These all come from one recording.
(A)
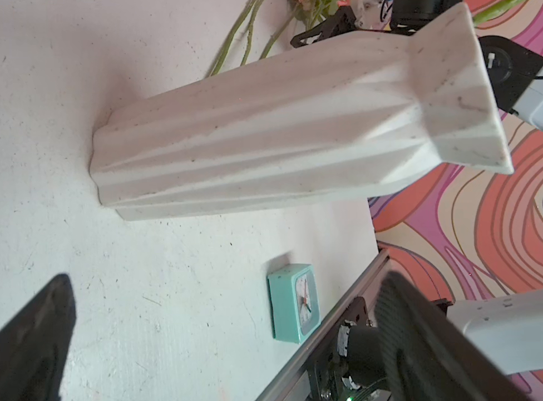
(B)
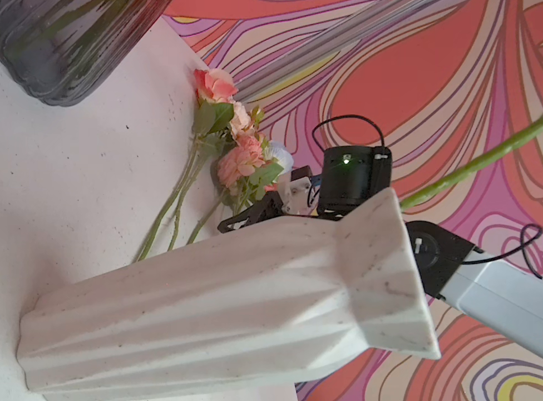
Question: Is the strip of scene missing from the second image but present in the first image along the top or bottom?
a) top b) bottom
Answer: b)

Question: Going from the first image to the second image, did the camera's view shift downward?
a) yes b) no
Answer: b)

